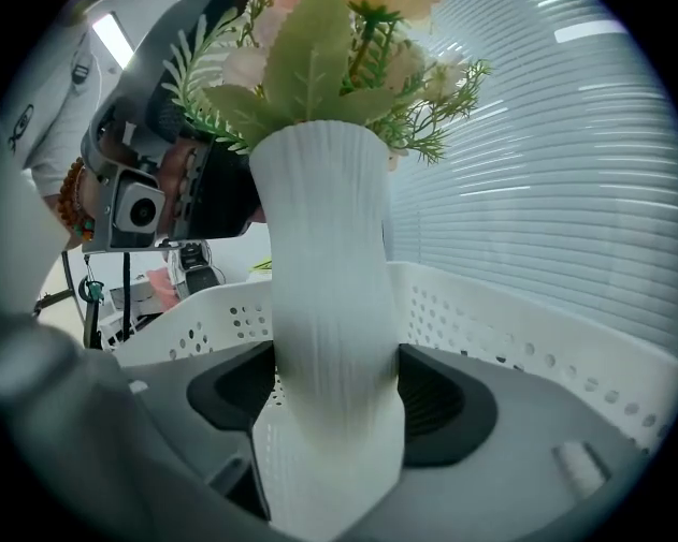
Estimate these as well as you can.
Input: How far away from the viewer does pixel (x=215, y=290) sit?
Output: It's 0.150 m away.
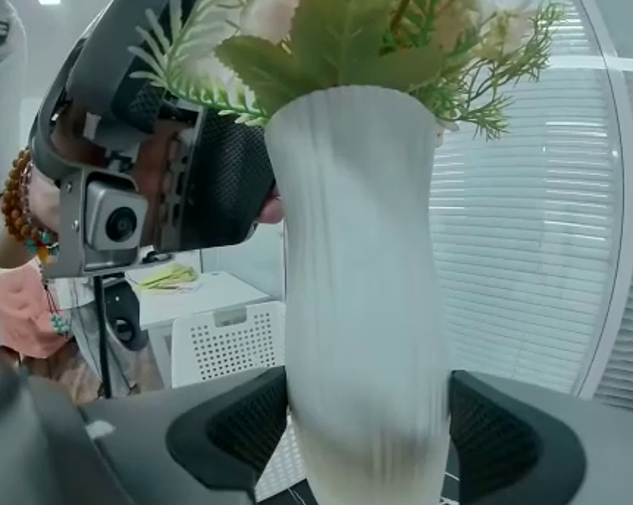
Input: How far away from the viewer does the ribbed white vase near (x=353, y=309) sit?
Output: It's 0.068 m away.
